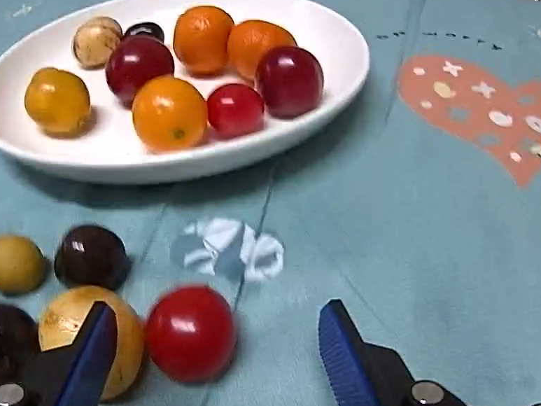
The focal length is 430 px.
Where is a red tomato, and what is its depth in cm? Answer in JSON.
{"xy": [189, 326], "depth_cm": 13.2}
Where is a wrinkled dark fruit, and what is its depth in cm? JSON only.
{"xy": [2, 342], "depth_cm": 13.1}
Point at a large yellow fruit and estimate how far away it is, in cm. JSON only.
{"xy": [64, 317], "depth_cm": 12.9}
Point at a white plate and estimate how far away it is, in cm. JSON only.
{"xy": [111, 165], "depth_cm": 17.3}
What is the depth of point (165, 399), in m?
0.13
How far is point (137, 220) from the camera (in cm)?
19.4
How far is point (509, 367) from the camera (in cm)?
12.3
